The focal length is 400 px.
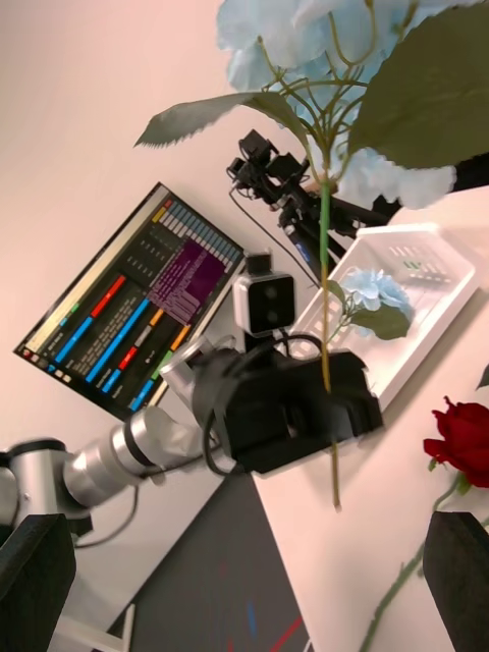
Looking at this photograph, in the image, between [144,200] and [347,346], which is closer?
[347,346]

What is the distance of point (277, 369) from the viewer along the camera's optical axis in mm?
266

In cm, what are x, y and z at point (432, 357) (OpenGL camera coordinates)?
(28.8, -4.4, -59.5)

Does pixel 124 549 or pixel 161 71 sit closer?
pixel 161 71

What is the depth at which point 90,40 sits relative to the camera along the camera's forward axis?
197.2 cm

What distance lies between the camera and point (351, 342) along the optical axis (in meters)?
0.799

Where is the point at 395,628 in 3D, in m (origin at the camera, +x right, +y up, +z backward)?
(0.161, -0.310, -0.408)

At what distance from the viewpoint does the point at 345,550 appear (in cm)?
52.0

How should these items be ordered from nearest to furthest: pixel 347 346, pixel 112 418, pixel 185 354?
pixel 185 354, pixel 347 346, pixel 112 418

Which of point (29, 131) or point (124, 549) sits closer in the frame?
point (29, 131)

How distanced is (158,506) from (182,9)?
2874 millimetres

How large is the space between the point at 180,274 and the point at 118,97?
0.982 meters

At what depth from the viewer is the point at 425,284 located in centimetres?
70.1

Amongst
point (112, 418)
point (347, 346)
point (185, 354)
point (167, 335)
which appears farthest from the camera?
point (112, 418)

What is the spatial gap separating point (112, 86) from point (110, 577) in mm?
2986

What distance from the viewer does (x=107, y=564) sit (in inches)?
103.38

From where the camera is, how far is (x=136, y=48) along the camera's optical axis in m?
2.021

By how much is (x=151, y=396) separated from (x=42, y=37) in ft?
5.995

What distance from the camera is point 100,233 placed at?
7.182 ft

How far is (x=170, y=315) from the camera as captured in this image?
6.517 ft

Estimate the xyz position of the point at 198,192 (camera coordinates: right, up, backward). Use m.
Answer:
(-0.234, 0.771, -2.277)

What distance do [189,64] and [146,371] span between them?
162.0 cm

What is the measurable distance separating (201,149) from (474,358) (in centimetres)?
206.3
